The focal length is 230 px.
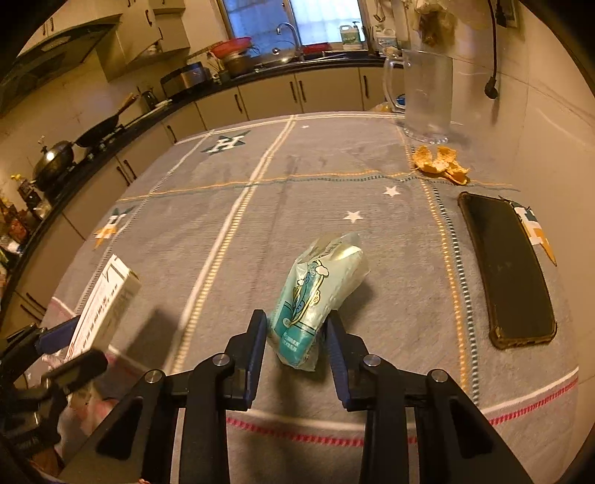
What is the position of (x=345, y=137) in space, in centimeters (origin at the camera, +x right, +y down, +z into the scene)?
(8.2, -18.6, 31.7)

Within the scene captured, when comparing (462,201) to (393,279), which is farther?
(462,201)

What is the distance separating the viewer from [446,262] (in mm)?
154

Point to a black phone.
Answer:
(507, 267)

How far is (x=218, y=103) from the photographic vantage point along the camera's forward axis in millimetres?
1218

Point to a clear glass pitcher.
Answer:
(427, 96)

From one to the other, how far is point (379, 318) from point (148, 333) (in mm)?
189

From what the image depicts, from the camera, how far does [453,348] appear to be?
0.114 m

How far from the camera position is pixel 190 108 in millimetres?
1203

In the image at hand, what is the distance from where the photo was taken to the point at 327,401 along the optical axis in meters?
0.114

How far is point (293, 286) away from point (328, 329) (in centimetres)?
3.1

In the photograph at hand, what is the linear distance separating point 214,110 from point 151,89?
2.477 ft

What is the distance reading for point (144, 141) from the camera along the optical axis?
0.933 meters

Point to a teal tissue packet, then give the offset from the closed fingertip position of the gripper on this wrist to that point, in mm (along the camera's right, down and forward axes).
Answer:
[316, 298], offset (11, -15, -14)

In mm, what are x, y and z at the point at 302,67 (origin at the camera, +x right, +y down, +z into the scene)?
(53, -1079, 975)

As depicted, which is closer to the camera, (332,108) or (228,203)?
(228,203)

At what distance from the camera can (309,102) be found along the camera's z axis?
1140 mm

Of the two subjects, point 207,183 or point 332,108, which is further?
point 332,108

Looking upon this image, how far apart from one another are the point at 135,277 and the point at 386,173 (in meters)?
0.267

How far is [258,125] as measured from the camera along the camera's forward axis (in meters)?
0.435
